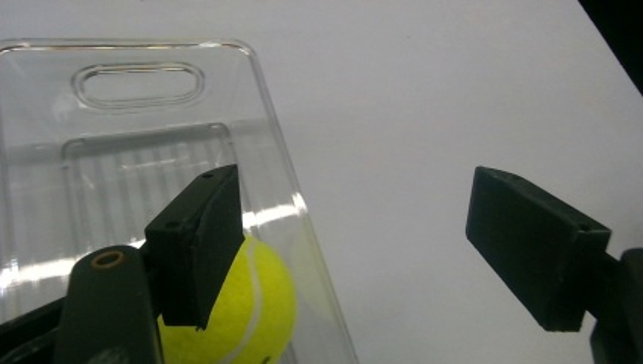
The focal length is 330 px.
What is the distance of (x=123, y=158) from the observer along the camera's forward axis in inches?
7.63

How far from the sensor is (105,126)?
0.630 ft

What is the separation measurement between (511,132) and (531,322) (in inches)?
6.98

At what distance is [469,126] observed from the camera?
1.014ft

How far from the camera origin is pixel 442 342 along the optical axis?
0.729ft

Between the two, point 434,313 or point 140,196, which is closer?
point 140,196

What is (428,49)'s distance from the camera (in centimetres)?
32.7

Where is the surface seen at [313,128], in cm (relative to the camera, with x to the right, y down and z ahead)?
(-0.6, -4.1, 24.8)

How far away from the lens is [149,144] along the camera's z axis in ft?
0.66

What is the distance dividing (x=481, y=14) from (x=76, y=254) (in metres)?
0.45

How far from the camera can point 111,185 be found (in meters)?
0.19

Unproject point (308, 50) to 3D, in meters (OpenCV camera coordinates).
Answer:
(-0.011, -0.109, 0.273)

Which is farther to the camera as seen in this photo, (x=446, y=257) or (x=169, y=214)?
(x=446, y=257)

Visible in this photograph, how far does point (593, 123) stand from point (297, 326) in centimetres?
41.7

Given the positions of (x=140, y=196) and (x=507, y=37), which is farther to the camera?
(x=507, y=37)

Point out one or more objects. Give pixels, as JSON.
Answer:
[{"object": "clear plastic tray", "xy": [137, 84]}, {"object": "yellow-green tennis ball", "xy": [254, 308]}]

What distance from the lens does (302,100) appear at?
0.833ft
